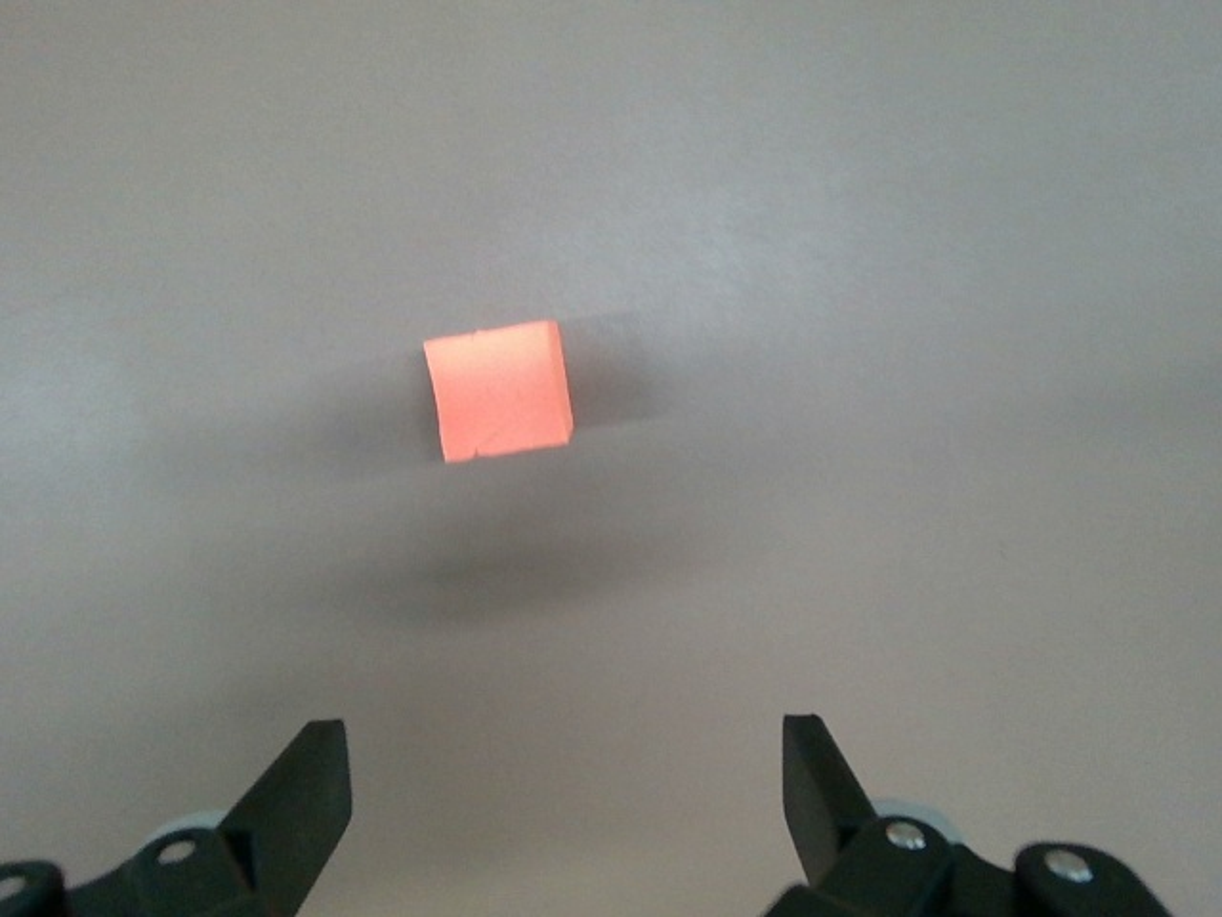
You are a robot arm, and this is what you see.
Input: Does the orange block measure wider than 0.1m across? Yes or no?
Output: No
